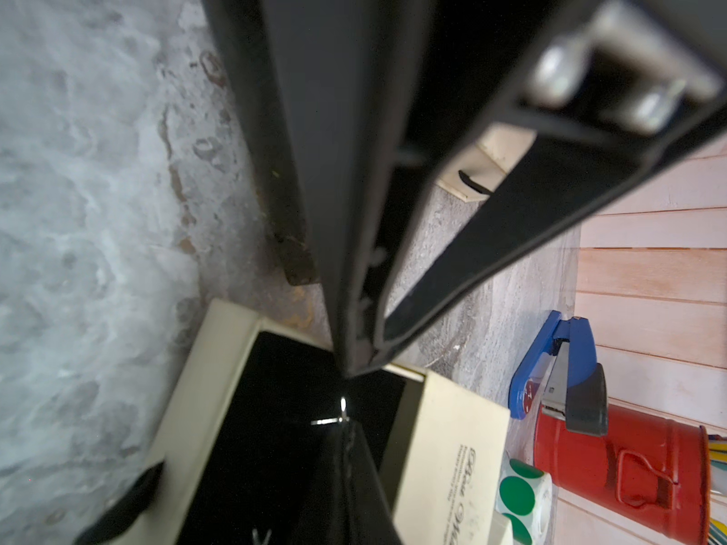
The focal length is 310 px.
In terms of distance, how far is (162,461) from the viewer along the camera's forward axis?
7.0 centimetres

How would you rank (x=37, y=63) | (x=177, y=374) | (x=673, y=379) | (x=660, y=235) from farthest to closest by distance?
(x=660, y=235)
(x=673, y=379)
(x=177, y=374)
(x=37, y=63)

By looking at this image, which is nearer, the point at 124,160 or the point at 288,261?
the point at 124,160

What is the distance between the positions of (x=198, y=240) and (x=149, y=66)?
40mm

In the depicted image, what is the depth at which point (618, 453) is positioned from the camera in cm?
28.2

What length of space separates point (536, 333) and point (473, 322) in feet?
0.507

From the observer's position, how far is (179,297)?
7.7 centimetres

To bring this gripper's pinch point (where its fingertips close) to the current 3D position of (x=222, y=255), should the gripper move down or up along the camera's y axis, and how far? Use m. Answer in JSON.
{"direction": "up", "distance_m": 0.054}

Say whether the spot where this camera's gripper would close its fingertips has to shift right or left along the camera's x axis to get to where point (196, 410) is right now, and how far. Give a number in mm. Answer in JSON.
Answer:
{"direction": "left", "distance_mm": 34}

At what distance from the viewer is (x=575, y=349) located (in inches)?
11.85

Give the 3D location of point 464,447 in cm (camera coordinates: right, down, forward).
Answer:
(3.9, 6.3, 12.2)

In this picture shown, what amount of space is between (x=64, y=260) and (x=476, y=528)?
16.3cm

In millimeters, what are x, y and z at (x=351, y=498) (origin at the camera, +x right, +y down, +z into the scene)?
(-3, 45, 66)

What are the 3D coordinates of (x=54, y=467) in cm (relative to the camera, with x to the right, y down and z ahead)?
(-6.5, 3.8, 6.1)

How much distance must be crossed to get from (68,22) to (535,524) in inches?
13.69

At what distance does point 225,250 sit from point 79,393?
4.4 centimetres

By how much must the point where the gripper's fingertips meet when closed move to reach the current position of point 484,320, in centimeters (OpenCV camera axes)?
(8.9, -1.8, 12.5)

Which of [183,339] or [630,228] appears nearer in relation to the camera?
[183,339]

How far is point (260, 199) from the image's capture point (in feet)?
0.303

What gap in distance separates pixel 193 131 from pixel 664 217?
0.597 m

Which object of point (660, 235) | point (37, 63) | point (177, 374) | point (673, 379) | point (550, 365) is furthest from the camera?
point (660, 235)

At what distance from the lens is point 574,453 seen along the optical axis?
306 millimetres

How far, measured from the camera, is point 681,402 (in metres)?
0.408

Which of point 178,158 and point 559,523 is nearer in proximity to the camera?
point 178,158

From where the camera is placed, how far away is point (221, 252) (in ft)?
0.276

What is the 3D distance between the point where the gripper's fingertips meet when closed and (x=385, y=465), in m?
0.018

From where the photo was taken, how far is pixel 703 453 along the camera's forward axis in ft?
0.867
